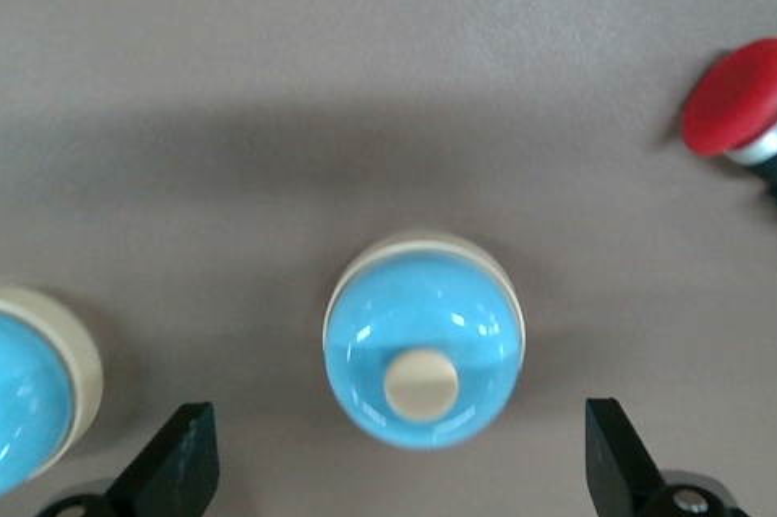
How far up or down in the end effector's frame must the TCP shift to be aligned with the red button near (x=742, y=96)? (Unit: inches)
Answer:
up 3 inches
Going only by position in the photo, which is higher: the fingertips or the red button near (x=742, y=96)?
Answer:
the red button near (x=742, y=96)
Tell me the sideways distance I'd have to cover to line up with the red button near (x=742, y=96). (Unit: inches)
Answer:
right 4 inches
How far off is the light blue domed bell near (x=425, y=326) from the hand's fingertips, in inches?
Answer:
about 1 inch
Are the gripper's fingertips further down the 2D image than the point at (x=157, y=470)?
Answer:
no
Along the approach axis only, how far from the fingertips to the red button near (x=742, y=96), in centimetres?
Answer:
about 1 centimetre
